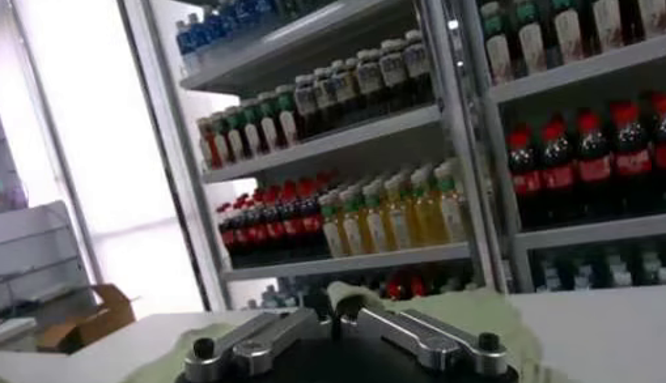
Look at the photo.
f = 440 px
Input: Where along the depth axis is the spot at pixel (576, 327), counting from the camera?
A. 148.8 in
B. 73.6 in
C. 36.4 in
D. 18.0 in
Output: D.
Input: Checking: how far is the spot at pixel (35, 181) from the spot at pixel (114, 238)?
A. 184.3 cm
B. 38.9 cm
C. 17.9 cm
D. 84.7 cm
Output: D.
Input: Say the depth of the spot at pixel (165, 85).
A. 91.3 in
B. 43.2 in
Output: A.
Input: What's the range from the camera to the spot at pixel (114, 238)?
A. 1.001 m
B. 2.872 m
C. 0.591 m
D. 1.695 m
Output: B.
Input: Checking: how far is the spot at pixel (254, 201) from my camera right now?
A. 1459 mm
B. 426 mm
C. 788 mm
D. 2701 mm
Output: A.
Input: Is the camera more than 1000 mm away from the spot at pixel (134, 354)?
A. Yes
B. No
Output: B.
